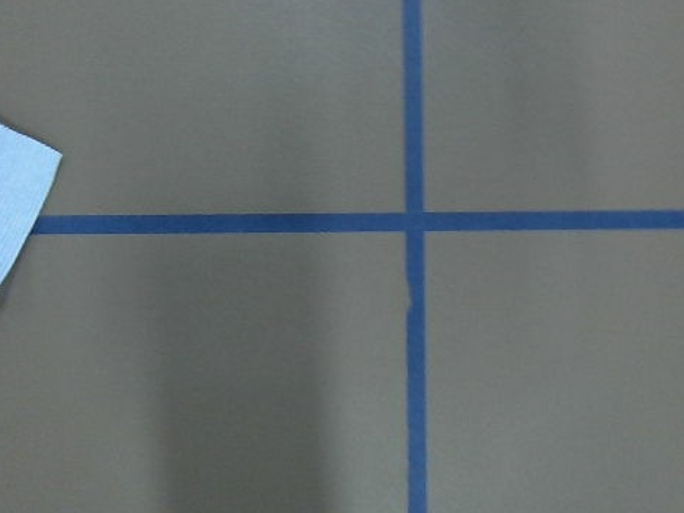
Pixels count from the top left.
Input: In this photo, does point (588, 422) lie less than 70 cm from the point the shot was taken from? (yes/no)
Output: yes
Input: dist point (39, 5) to point (638, 436)? (in centimetres)
Output: 39.0
Input: What's the distance from my viewpoint to point (122, 308)? (in centimetres)
Output: 36.4
